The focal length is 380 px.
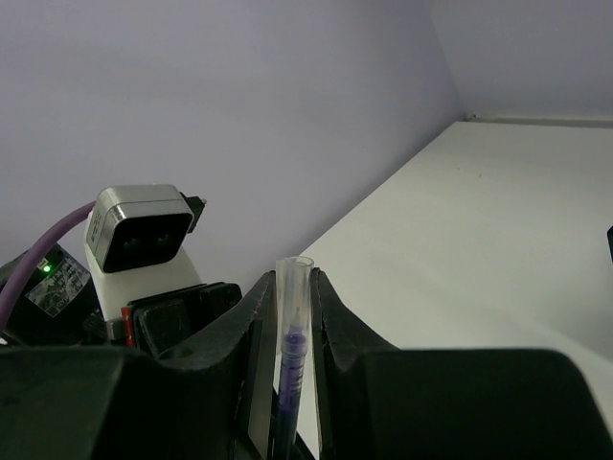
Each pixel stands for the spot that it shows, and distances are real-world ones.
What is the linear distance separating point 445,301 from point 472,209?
6.73 inches

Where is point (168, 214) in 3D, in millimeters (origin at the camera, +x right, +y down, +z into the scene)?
(-70, -9, 188)

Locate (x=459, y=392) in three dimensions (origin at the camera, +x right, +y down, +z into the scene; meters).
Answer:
(0.013, 0.013, 0.031)

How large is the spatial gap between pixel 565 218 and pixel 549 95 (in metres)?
0.294

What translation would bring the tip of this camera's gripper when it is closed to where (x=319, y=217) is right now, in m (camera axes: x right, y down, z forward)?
(0.027, -0.050, 0.597)

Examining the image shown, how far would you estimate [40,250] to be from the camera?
0.211 m

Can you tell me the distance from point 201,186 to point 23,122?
0.848ft

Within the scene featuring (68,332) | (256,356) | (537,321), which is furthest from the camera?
(537,321)

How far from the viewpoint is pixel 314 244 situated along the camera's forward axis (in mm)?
716

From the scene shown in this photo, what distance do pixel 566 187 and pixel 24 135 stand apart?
742mm

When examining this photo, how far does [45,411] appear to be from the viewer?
1.21 inches

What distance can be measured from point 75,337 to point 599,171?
0.595 metres

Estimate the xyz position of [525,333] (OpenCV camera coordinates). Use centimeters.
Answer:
(21.7, 10.1, 37.4)

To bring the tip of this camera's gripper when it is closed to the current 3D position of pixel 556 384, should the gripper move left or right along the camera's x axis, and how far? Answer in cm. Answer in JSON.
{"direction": "right", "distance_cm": 2.6}

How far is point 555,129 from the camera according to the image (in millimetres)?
593

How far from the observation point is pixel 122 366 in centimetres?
3.3

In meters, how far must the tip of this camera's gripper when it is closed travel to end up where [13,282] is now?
0.154

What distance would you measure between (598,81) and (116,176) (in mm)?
741

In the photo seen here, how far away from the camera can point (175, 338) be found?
18.3cm

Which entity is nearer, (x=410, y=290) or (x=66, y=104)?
(x=410, y=290)

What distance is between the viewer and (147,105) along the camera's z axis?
1.890 feet

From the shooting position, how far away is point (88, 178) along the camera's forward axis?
1.886 feet

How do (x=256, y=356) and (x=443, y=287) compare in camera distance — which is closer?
(x=256, y=356)

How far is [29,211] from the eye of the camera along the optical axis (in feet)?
1.825

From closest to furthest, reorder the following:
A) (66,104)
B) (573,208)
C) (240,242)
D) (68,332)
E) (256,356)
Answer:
(256,356) → (68,332) → (573,208) → (66,104) → (240,242)

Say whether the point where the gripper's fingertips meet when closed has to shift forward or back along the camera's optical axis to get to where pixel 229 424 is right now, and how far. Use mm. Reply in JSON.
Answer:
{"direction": "back", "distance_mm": 90}

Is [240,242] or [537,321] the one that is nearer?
[537,321]
